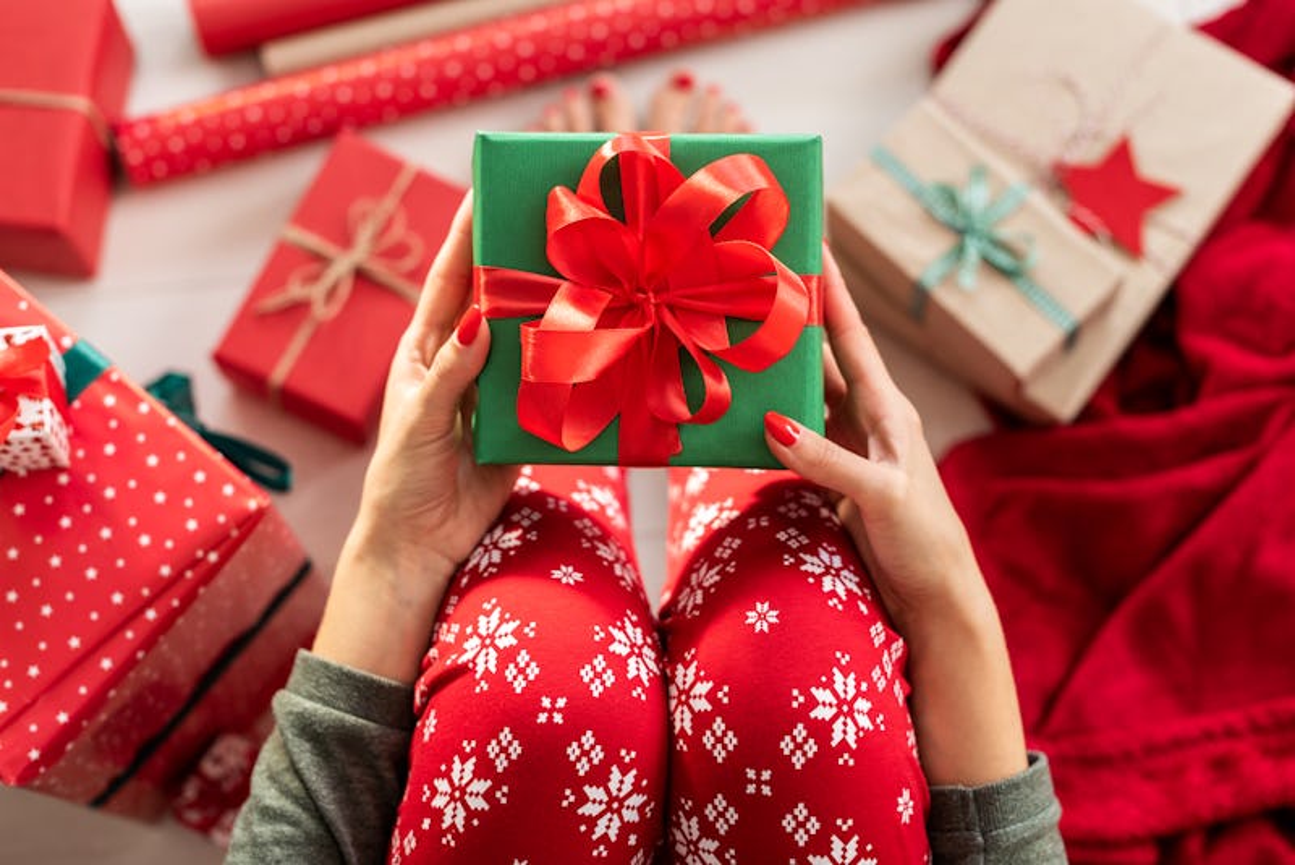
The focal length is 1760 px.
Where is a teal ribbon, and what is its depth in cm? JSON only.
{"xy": [976, 238], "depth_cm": 131.4}
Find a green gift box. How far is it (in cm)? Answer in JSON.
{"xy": [645, 295], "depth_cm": 102.6}
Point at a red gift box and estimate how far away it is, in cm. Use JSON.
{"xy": [342, 289], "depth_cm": 133.6}
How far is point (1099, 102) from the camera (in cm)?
135.7
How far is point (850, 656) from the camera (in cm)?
102.2
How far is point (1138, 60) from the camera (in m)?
1.353
